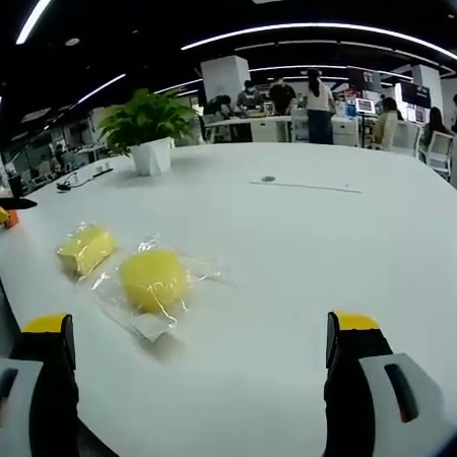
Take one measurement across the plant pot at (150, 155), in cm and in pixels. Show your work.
Physical size ≈ 13.5 cm
Edge pixels: (134, 162), (169, 154)
Apparent size = √((169 - 134)² + (162 - 154)²) = 36 px
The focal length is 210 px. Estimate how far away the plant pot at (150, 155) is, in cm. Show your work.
Distance from the camera = focal length × physical size / apparent size = 210 × 13.5 / 36 = 78.8 cm
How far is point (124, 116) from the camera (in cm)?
65.5
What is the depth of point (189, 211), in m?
0.448
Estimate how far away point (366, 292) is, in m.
0.184
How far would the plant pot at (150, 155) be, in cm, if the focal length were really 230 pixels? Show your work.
Distance from the camera = focal length × physical size / apparent size = 230 × 13.5 / 36 = 86.2 cm
